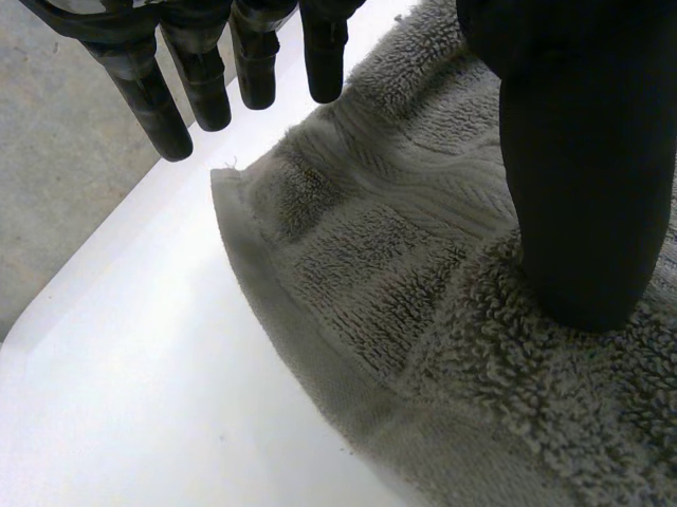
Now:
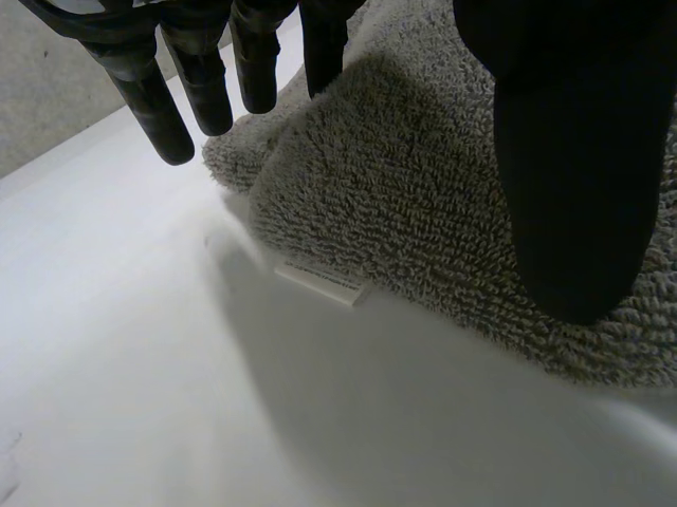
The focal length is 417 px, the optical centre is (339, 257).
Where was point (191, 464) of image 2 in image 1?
out of view
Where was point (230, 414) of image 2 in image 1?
out of view
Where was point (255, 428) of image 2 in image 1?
out of view
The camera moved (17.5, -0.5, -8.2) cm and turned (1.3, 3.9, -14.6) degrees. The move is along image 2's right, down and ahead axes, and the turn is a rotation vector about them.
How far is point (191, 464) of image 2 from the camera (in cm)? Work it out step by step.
Same point in image 1: out of view, so can't triangulate
Depth by eye ≈ 14.2 cm
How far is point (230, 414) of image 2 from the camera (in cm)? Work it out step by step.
Same point in image 1: out of view, so can't triangulate
Depth by eye ≈ 15.1 cm
